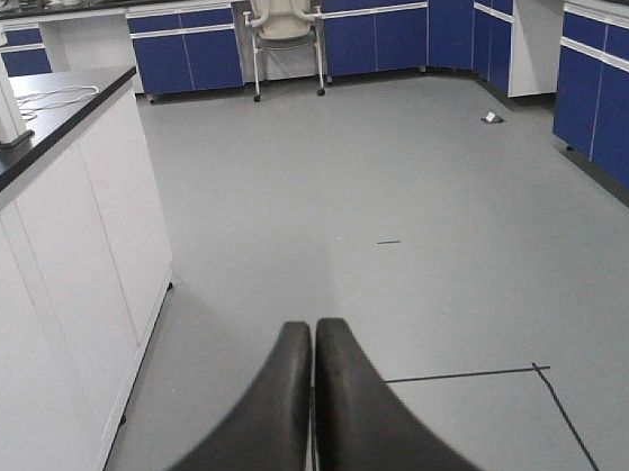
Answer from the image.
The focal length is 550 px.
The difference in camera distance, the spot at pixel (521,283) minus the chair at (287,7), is -2.12 m.
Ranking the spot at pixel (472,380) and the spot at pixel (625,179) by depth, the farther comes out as the spot at pixel (625,179).
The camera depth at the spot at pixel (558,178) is 2.51 m.
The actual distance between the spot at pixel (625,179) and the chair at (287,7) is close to 2.68 m.
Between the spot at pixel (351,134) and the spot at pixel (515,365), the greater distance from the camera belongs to the spot at pixel (351,134).
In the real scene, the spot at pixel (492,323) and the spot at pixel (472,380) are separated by 0.26 m, point to point.
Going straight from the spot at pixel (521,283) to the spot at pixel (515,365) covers 0.40 m.
